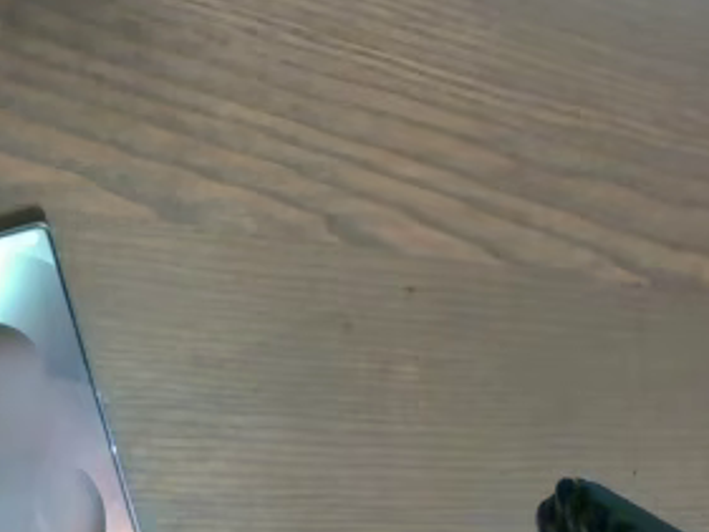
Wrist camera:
Point x=240, y=409 and point x=493, y=147: which of them is farther from the lens?
Answer:
Point x=493, y=147
Given 58 cm, is point x=134, y=445 nearer the camera than that?
Answer:
Yes
Given point x=104, y=39 and point x=548, y=351, return the one farther from the camera.
Answer:
Point x=548, y=351
Please give distance of point x=134, y=445 from point x=493, y=147. I need it in cm.
Answer:
23.0 cm
